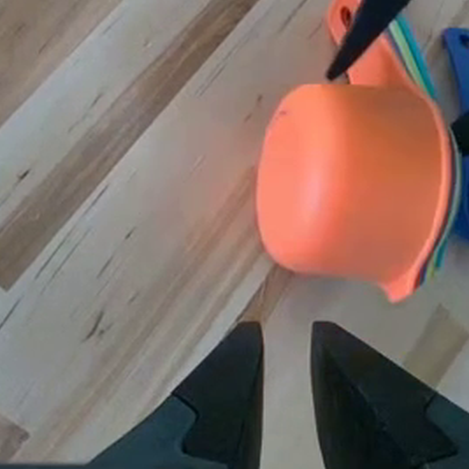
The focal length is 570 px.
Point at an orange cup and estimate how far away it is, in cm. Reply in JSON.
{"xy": [352, 176], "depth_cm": 20.8}
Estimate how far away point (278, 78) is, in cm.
28.0
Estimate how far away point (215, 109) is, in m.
0.27
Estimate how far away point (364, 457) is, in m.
0.08
